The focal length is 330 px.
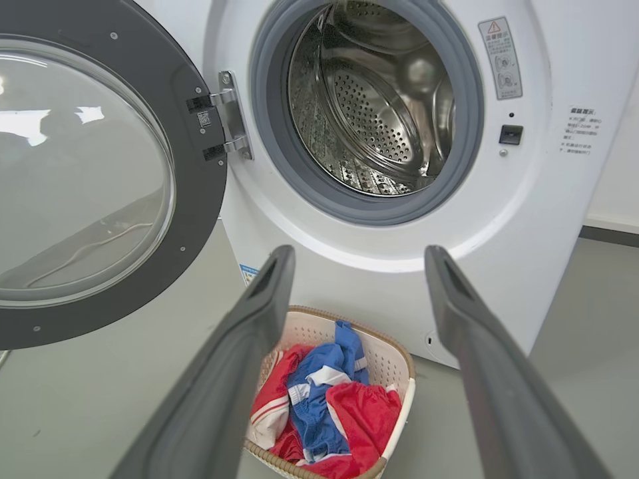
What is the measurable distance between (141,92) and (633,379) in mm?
964

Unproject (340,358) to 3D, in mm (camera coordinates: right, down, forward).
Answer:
(34, 199, 549)

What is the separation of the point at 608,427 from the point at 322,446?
1.635 feet

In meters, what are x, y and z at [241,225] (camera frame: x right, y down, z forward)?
(-0.158, -0.029, 0.688)

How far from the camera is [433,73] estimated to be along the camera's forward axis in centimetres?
70.3

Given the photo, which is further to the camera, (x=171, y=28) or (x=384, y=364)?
(x=384, y=364)

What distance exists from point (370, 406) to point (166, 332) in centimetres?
57.1

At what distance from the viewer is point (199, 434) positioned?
0.206ft

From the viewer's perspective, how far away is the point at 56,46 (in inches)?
14.66

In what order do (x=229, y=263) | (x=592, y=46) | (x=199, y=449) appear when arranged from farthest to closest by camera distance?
(x=229, y=263)
(x=592, y=46)
(x=199, y=449)

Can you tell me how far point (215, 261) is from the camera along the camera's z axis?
1.07 m

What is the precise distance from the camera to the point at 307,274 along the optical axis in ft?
2.20

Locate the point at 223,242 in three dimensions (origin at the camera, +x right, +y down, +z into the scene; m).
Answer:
(-0.320, 0.010, 1.144)

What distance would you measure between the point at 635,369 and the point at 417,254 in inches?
20.93

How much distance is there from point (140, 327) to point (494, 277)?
84.3 cm

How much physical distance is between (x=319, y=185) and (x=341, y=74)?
0.39 metres

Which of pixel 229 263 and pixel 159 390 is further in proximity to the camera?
pixel 229 263

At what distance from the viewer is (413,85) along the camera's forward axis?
0.74 metres

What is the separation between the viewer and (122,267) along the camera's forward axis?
0.51 meters

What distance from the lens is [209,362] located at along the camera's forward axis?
0.08m

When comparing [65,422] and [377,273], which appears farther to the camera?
[65,422]

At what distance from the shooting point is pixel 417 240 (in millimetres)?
507

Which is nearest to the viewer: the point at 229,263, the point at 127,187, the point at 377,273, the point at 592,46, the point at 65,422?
the point at 592,46
